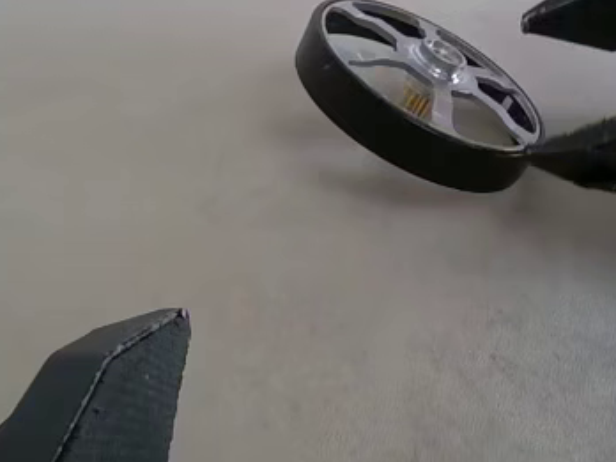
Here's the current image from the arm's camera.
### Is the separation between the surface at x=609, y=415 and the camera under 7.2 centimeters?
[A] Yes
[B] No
[B]

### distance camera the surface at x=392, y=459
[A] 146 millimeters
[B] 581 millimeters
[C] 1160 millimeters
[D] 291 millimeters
[A]

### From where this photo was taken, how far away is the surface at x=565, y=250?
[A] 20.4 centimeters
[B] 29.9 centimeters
[A]

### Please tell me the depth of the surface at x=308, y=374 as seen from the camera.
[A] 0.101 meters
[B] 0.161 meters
[B]

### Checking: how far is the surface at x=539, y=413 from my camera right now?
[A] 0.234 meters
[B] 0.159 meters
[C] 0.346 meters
[B]

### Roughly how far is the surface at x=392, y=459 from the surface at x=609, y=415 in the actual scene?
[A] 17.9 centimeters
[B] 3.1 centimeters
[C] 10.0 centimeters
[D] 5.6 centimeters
[D]

